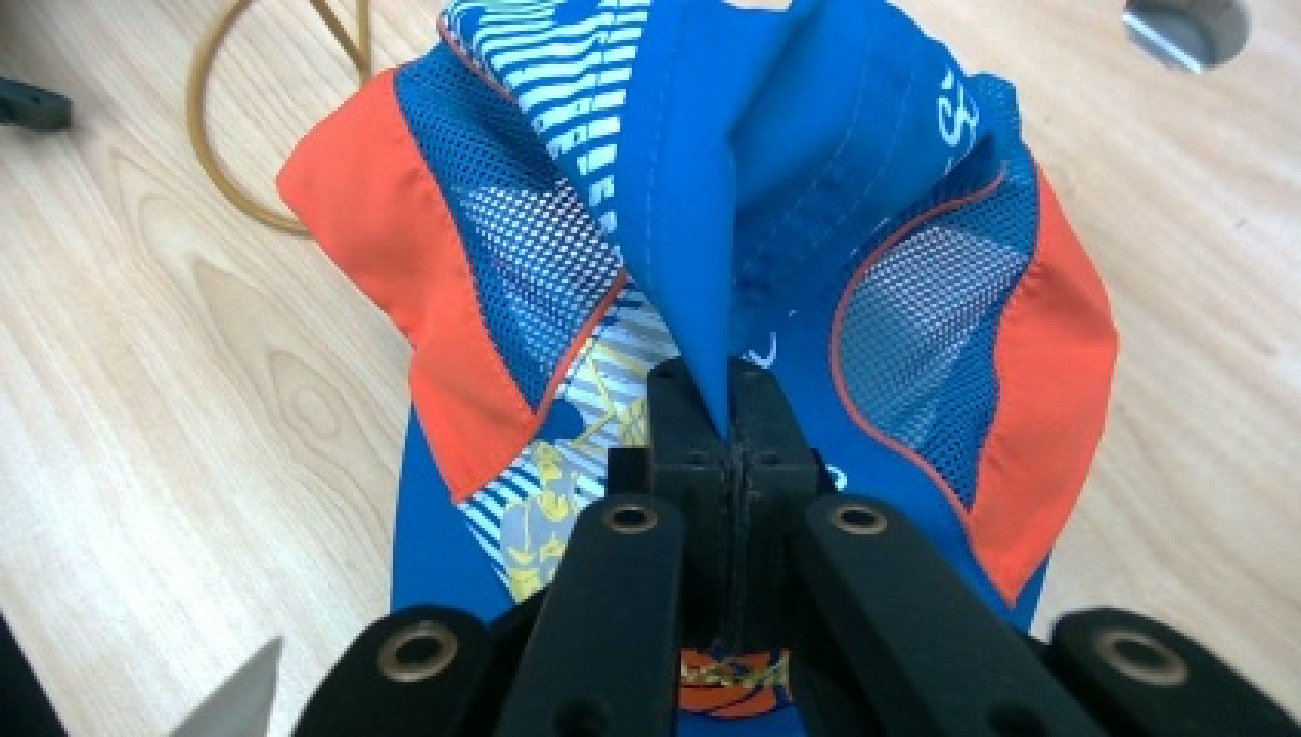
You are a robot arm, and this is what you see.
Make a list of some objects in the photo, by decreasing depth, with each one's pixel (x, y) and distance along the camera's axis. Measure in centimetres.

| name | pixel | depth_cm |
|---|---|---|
| black plastic part | [421, 670] | 6.8 |
| black plastic part | [602, 652] | 6.6 |
| black plastic part | [1139, 677] | 6.5 |
| black plastic part | [925, 655] | 6.5 |

